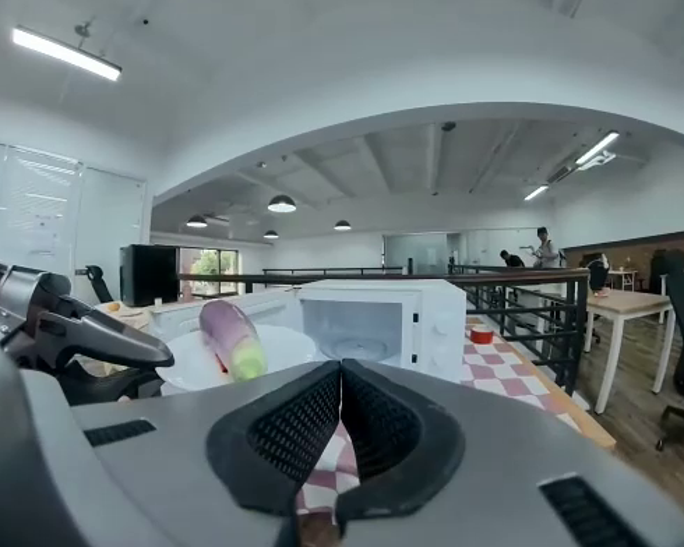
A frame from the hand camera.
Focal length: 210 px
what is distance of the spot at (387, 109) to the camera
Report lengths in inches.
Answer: Somewhere near 50.0 in.
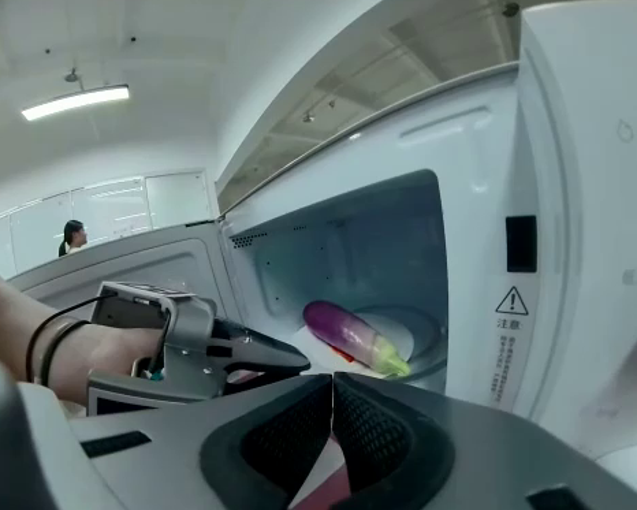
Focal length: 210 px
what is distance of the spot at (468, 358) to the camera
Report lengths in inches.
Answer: Somewhere near 3.2 in.
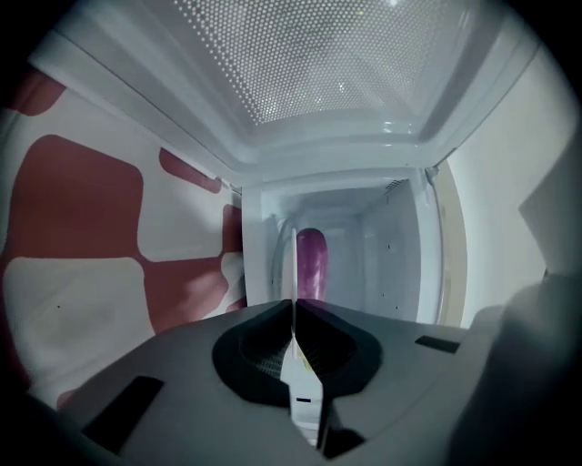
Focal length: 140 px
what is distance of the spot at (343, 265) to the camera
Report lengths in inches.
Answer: Somewhere near 14.5 in.
